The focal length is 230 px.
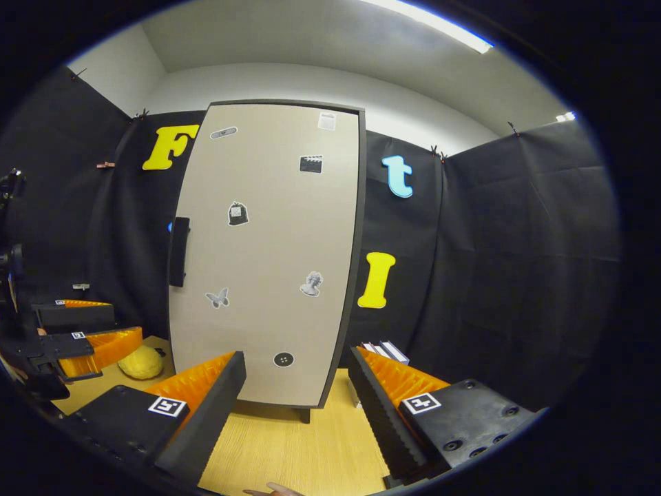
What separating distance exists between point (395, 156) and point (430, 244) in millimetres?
451

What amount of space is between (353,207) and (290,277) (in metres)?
0.158

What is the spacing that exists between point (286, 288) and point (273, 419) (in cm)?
42.9

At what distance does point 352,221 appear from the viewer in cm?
33.7

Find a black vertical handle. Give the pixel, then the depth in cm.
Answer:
(179,251), 28.7 cm

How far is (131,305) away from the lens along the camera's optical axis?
1.845 ft

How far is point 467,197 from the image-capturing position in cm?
78.5

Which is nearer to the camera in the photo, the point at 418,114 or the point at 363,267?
the point at 363,267

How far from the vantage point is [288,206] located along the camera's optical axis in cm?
33.1

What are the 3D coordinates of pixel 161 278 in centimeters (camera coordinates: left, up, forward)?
(60.3, -12.5, 61.0)

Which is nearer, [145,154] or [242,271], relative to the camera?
[242,271]

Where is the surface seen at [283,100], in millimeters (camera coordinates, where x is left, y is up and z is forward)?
(80, 351, 351)

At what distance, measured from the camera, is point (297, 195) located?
13.14 inches

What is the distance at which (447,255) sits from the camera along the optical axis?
0.845 metres

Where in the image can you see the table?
(277,448)

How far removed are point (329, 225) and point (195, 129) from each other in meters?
0.834

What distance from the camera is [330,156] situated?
0.344 m

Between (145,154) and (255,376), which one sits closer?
(255,376)

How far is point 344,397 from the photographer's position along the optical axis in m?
0.490
